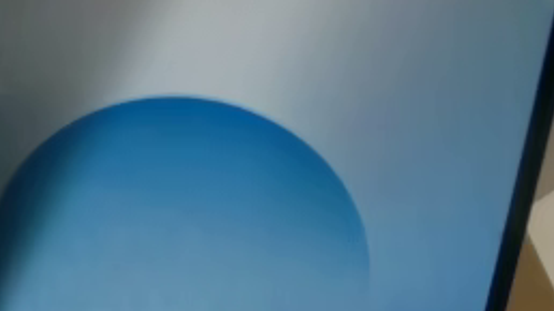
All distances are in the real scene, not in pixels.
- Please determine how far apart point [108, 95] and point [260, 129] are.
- 1.5 cm
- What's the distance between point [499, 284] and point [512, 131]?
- 1.7 cm
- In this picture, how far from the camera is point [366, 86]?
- 6.7 cm
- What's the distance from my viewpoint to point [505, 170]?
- 7.2 cm
